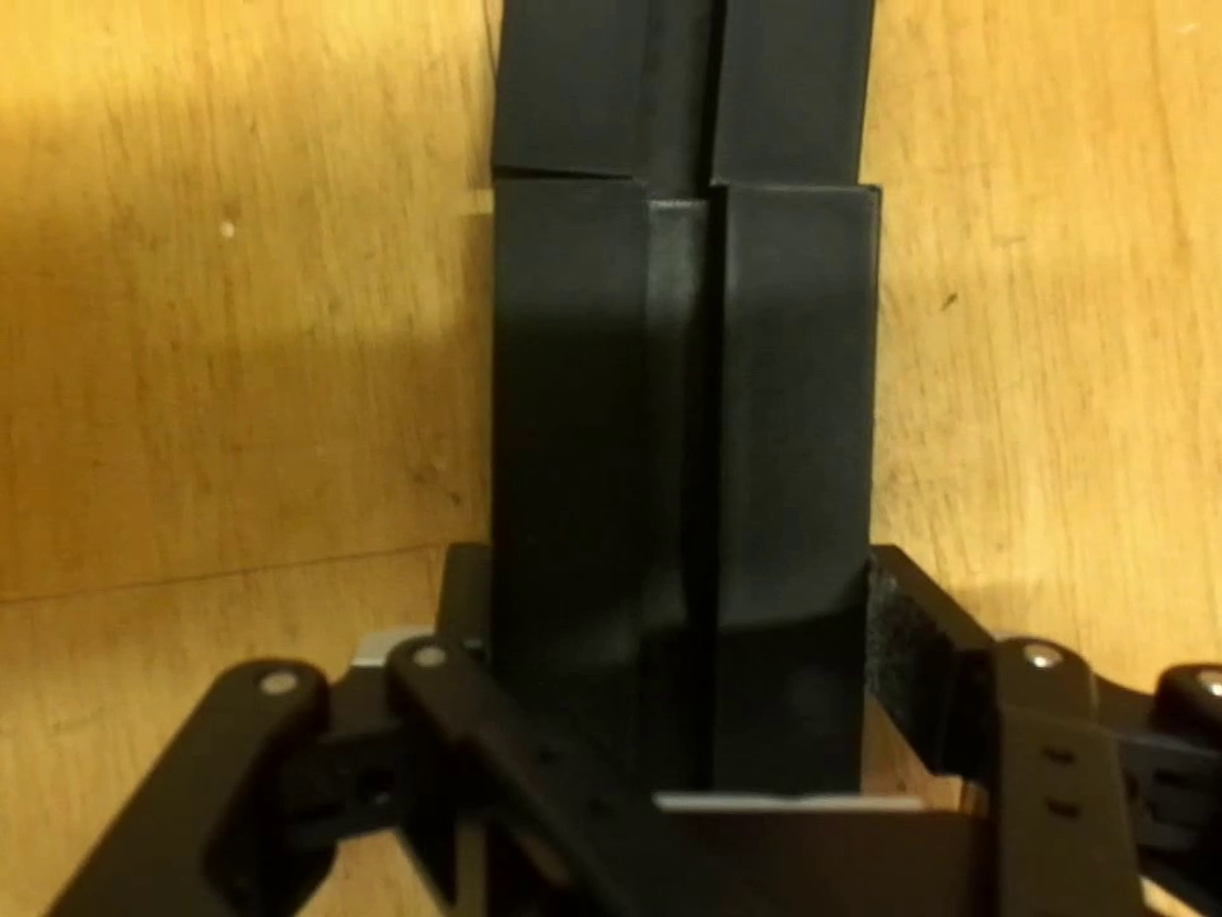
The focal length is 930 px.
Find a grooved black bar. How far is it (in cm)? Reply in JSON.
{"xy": [794, 65], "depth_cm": 16.0}
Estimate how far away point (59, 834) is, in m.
0.181
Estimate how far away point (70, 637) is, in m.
0.180
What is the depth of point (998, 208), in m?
0.174
